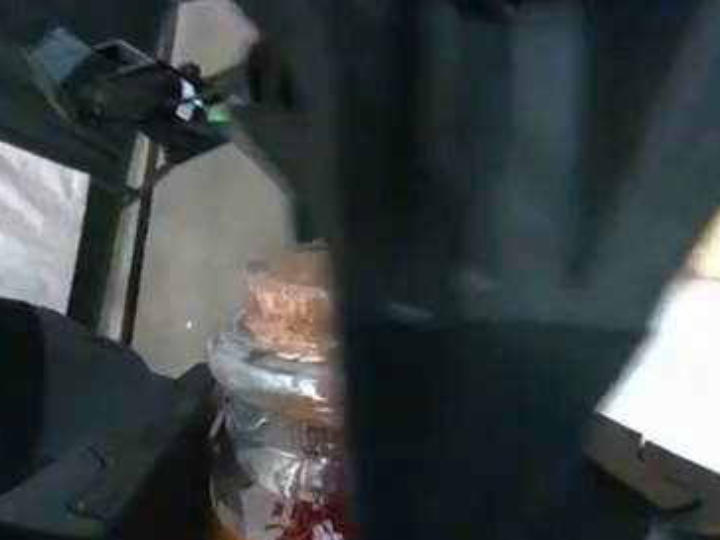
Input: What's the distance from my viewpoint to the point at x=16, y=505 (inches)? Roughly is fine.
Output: That's 2 inches.
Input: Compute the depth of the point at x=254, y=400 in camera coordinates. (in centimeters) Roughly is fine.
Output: I'd say 8 centimeters.
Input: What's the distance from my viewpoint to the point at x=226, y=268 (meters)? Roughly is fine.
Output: That's 1.87 meters.
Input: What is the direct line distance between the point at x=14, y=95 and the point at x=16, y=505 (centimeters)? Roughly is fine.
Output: approx 228 centimeters
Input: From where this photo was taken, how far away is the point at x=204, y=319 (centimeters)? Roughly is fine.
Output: That's 185 centimeters.
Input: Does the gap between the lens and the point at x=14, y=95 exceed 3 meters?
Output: No.
